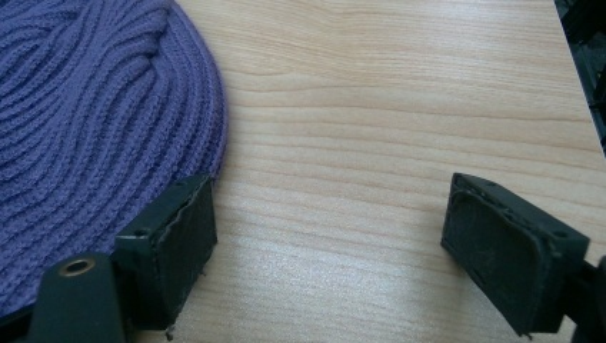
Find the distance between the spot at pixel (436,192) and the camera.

Around 4.3 in

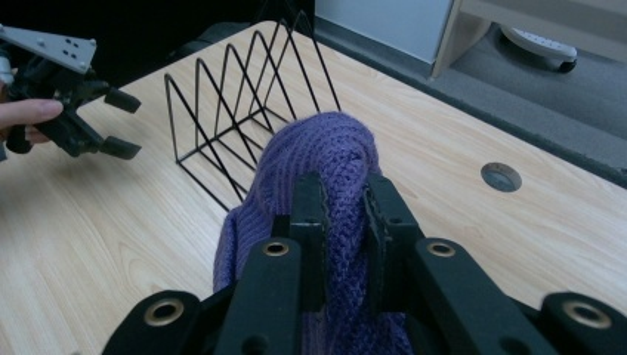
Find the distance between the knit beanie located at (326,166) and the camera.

Around 4.7 in

